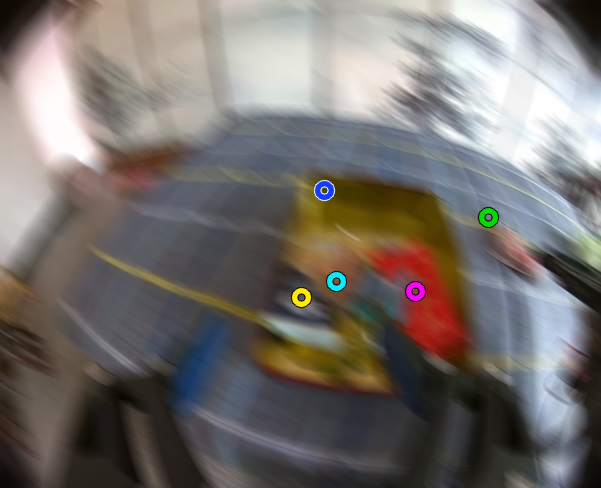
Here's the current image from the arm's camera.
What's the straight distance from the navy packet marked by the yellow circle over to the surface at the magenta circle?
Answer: That's roughly 3.8 in.
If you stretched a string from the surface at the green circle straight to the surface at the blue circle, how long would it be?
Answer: About 11.7 in.
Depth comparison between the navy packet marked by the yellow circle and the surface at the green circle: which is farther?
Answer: Looks like the surface at the green circle.
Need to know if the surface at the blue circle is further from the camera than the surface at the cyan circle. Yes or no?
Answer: Yes
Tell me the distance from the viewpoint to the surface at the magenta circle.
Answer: The depth is 6.8 in.
